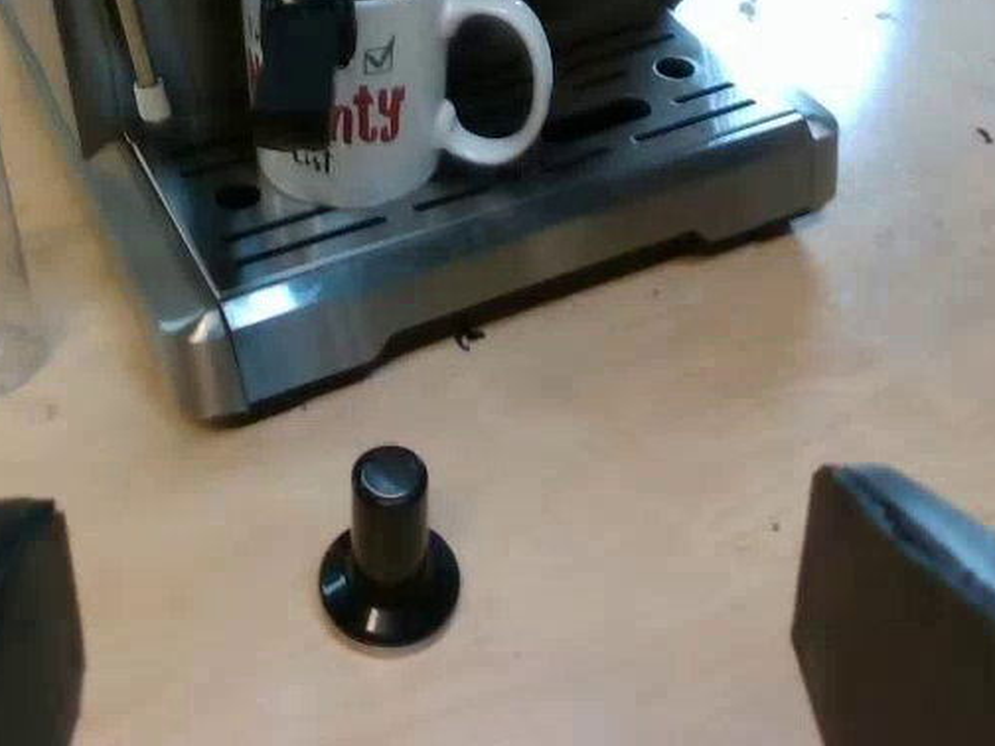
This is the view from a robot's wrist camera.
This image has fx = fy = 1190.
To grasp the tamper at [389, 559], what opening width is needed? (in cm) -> 4.2 cm.
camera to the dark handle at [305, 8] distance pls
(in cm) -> 33.4 cm.
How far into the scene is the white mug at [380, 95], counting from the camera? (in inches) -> 17.8 in.
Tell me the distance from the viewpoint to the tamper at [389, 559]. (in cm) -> 39.1 cm.
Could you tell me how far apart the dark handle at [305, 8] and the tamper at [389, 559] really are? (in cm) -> 17.7 cm.
